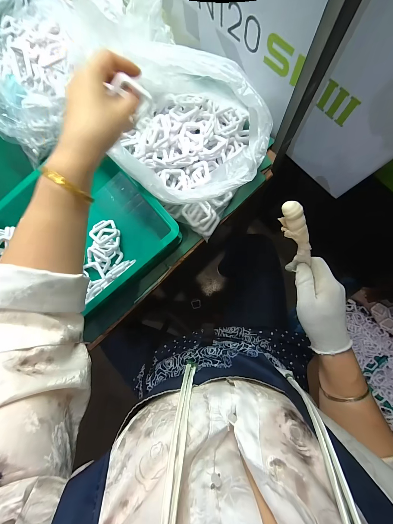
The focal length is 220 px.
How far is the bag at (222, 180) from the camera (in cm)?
37.1
